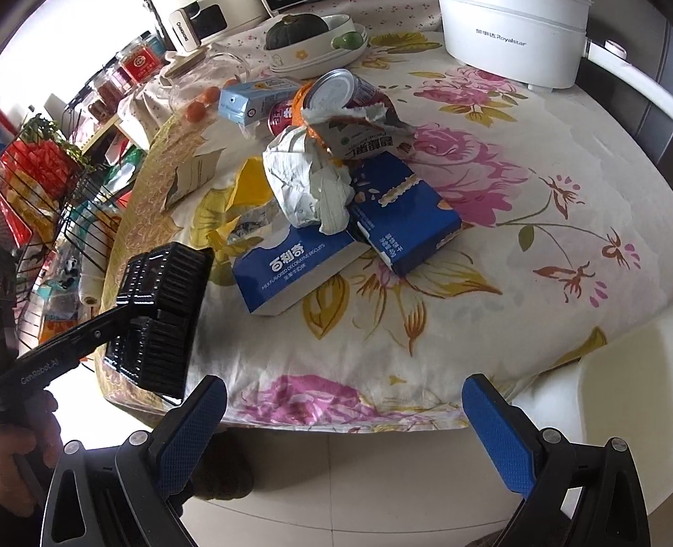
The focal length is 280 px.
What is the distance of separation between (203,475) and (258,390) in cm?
31.4

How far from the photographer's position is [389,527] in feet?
1.087

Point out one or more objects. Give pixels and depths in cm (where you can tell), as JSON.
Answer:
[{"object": "light blue carton", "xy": [253, 98], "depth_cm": 24.2}, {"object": "torn carton", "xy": [367, 135], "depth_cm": 19.4}, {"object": "white chair", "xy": [628, 387]}, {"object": "tin can", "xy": [344, 94], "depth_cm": 18.2}, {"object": "dish", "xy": [317, 52]}, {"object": "yellow wrapper", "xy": [253, 181], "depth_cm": 24.3}]

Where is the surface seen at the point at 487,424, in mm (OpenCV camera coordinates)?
(53, 52, 78)

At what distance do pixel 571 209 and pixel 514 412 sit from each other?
0.199 m

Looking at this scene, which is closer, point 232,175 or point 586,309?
point 586,309

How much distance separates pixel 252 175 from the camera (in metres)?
0.246

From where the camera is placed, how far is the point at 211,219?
0.913 ft

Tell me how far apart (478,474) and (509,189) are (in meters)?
0.432

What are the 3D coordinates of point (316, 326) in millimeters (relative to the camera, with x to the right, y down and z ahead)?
(-14, 37, 195)

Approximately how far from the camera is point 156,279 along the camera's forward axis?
164 mm

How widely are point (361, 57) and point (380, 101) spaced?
0.279 m

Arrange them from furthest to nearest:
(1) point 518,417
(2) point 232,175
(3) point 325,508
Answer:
(3) point 325,508
(2) point 232,175
(1) point 518,417

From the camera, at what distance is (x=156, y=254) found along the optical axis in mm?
176

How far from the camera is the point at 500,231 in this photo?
7.17 inches

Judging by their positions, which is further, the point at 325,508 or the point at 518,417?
the point at 325,508

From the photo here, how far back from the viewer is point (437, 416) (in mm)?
250

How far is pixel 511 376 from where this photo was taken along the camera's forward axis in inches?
5.52
